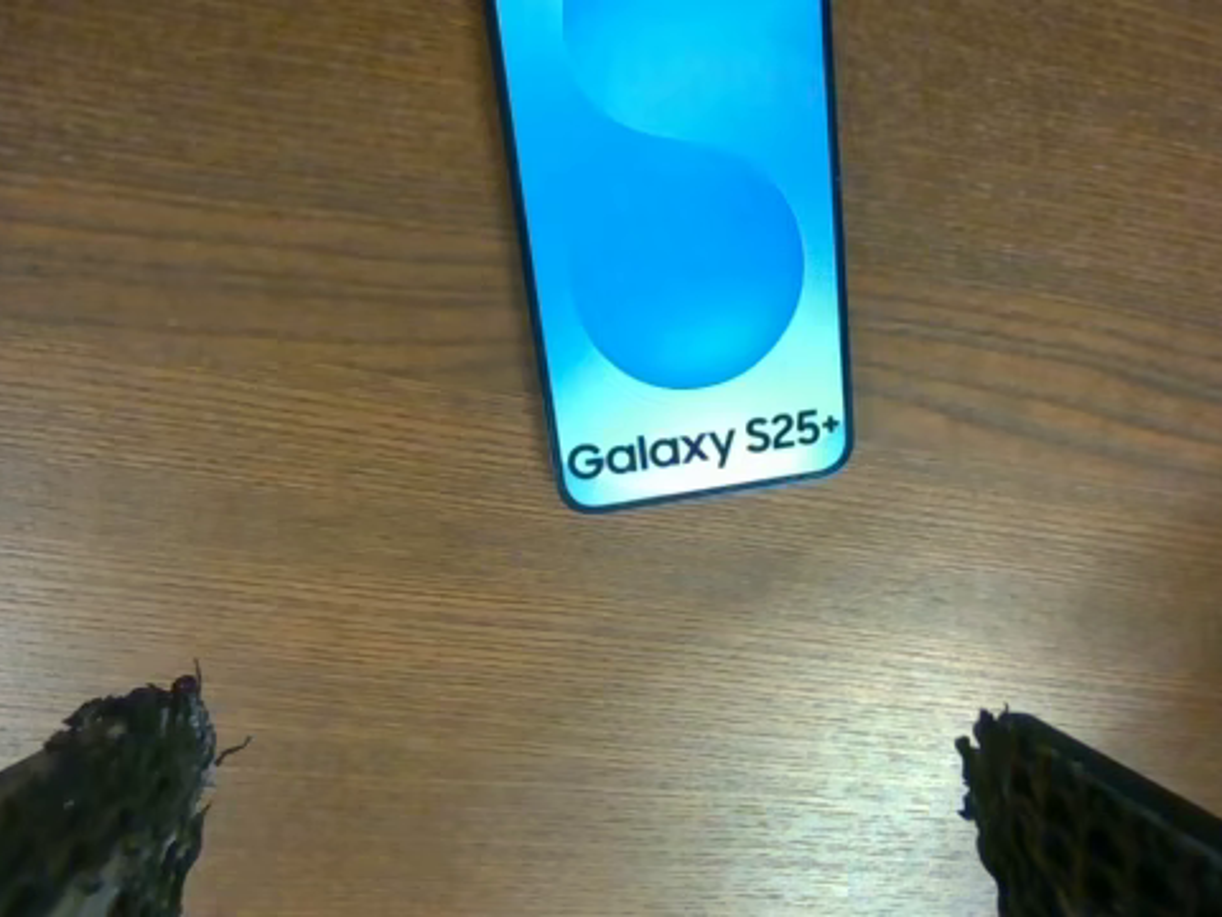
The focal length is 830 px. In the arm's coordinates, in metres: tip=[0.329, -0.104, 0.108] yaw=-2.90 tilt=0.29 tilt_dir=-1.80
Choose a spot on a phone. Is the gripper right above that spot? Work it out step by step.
Phone: pixel (668, 92)
Where the gripper would land: (539, 499)
Gap right in the image ≈ 0.028 m
Gap up in the image ≈ 0.096 m
Image right, in the arm's axes = (cos(yaw), sin(yaw)) = (cos(-2.90), sin(-2.90)) = (-0.971, -0.239)
Image up, in the arm's axes = (-sin(yaw), cos(yaw)) = (0.239, -0.971)
Move = gap right × image right + gap up × image up = 0.028 × (-0.971, -0.239) + 0.096 × (0.239, -0.971) = (-0.004, -0.100) m
New position = tip + move = (0.329, -0.104) + (-0.004, -0.100) = (0.325, -0.204) m
Length of the move = √((-0.004)² + (-0.100)²) = 0.100 m
Lined up (within 0.02 m)? 0.100 ≥ 0.02, so no
